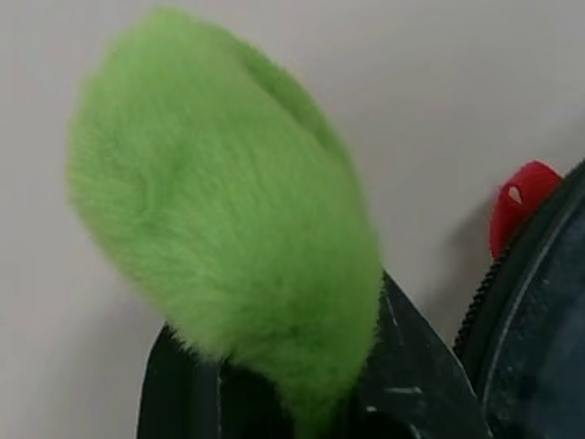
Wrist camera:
Question: Is the surface at column 243, row 221 less than 13cm from the camera?
Answer: Yes

Question: Say the depth of the surface at column 399, row 321.
Answer: 7.0cm

Question: Does the camera see the surface at column 251, row 266 from a shorter distance than the surface at column 536, row 318?
Answer: Yes

Question: Report the depth value at the surface at column 376, row 389.
Answer: 6.4cm

Question: Estimate the distance between the camera and the surface at column 149, row 407.
Answer: 6.0cm

Question: Could you estimate how far the surface at column 233, row 382 is from the camera?
Answer: 6.1cm

Question: need distance the surface at column 233, row 382 to the surface at column 149, row 407
Answer: 0.8cm

